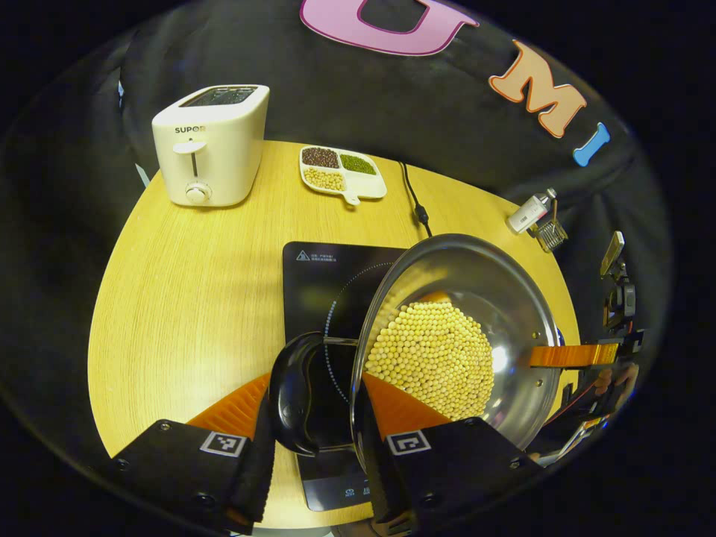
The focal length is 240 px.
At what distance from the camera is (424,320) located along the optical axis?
8.51 inches

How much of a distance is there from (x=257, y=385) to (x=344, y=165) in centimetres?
41.1

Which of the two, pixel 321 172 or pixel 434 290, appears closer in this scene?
pixel 434 290

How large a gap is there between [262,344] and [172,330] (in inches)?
3.83

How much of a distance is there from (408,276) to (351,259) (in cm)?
7.2

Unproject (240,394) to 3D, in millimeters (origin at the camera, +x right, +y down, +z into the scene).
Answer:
(-58, 75, 97)

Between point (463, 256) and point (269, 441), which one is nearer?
point (269, 441)

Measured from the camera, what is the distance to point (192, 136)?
171 mm

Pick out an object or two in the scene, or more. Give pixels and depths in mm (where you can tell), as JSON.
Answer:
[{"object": "small bottle", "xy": [529, 212]}, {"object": "round wooden table", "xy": [189, 298], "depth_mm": 203}, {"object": "black induction cooktop", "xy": [324, 276], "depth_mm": 222}, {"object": "white toaster", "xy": [212, 145], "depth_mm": 191}, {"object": "steel pot", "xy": [510, 298], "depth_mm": 223}]

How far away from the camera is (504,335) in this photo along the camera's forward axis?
229 mm

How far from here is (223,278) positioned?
23.0cm

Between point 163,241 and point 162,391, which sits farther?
point 163,241

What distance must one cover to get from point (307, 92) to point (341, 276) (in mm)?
388

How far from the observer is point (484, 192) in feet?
2.022

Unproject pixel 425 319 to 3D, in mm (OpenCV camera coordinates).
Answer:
(65, 54, 217)

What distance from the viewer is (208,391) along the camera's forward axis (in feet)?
0.538

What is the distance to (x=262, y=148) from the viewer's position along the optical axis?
1.172 feet

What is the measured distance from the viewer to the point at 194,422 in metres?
0.060
